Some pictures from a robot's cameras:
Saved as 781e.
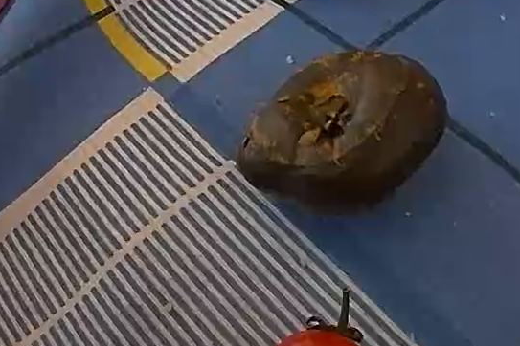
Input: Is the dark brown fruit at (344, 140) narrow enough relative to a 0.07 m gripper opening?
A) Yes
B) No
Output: A)
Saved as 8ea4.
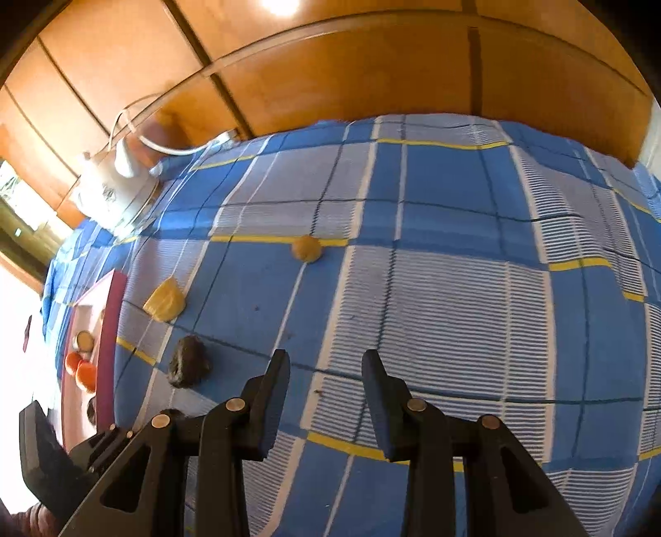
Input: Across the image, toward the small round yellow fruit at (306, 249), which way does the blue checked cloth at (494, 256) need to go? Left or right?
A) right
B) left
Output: B)
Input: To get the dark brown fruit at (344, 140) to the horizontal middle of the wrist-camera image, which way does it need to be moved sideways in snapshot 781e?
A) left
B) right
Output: A)
